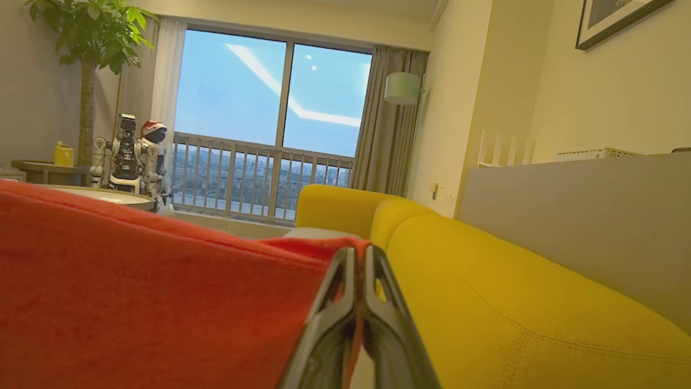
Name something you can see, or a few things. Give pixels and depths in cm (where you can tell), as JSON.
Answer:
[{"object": "red garment", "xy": [74, 312]}, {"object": "yellow sofa", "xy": [540, 342], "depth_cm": 34.8}]

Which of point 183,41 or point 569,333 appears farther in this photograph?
point 183,41

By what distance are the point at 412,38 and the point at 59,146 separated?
3077 millimetres

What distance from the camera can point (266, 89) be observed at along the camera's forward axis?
12.636ft

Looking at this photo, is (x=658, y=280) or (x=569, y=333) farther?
(x=658, y=280)

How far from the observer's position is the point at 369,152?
3582 mm

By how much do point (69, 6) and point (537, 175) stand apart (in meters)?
3.331

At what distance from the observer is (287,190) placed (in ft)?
12.709

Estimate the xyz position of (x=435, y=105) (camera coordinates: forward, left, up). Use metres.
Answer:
(2.668, -0.669, 0.653)

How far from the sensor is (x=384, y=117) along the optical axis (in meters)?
3.552

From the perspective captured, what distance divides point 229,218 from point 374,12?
254.4 cm

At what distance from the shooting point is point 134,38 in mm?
3033

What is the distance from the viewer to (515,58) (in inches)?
62.68

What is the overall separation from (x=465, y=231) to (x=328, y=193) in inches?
75.67

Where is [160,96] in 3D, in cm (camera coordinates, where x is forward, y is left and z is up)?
(375.6, 189.9, 99.9)

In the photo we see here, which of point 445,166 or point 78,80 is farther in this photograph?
point 78,80

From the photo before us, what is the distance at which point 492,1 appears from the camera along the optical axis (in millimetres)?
1601

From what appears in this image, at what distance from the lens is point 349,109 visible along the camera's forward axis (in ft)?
12.488
